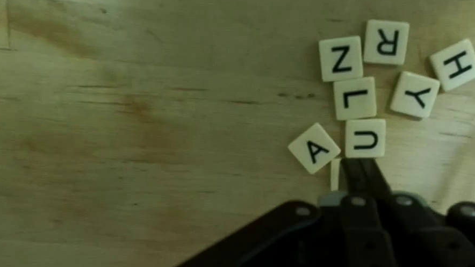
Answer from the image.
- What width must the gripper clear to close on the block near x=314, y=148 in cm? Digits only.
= 1.9
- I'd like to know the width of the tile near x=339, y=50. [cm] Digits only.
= 1.9
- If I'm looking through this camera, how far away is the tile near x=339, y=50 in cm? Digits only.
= 17.7
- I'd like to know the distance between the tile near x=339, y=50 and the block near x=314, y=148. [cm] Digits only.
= 4.7
